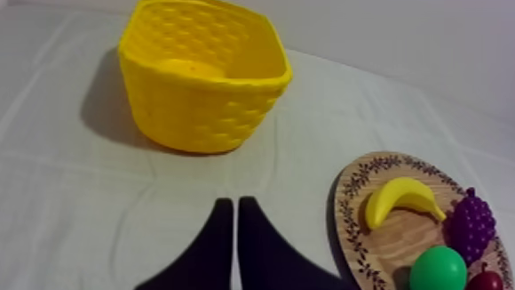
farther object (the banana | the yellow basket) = The banana.
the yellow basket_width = 175 mm.
